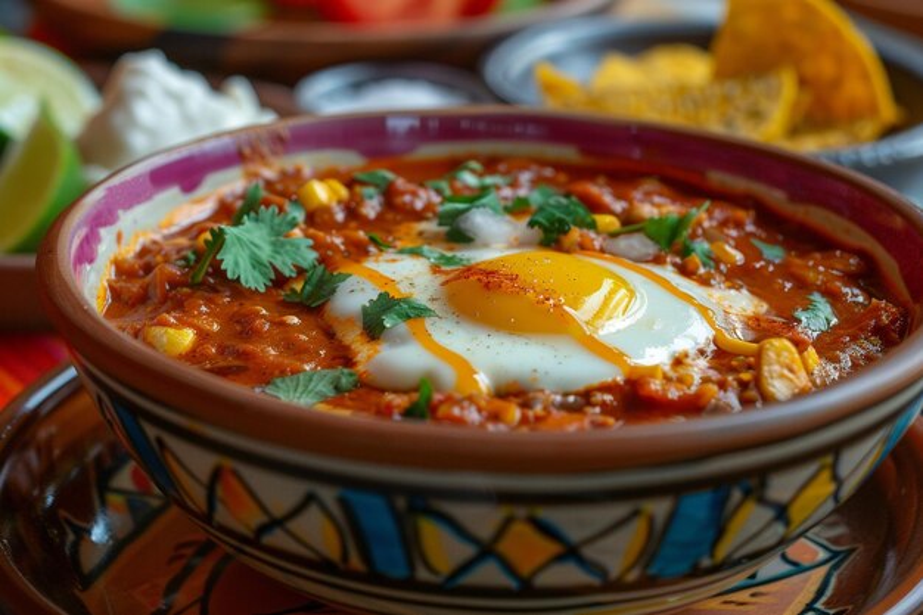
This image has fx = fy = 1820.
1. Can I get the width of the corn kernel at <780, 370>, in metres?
0.009 meters
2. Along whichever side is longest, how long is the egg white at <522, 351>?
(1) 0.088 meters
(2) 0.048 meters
1
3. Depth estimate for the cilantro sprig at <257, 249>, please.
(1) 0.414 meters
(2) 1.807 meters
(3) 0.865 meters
1
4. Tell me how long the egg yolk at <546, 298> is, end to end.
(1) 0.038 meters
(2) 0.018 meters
1
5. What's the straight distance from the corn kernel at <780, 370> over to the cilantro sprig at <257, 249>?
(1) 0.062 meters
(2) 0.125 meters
2
